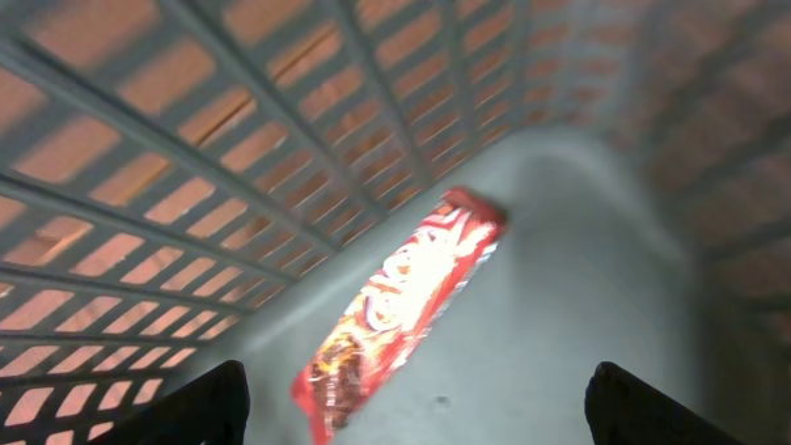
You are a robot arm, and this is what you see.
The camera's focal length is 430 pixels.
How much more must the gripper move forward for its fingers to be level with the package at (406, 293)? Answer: 0.145 metres
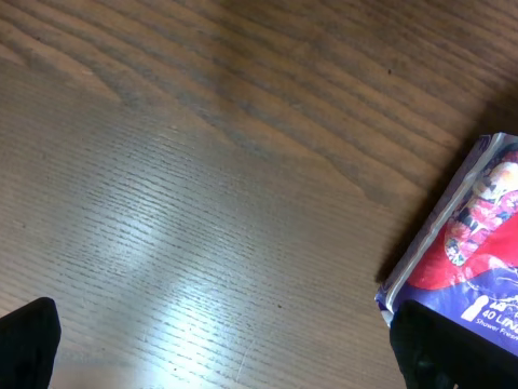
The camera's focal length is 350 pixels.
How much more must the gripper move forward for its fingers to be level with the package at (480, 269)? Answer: 0.072 metres
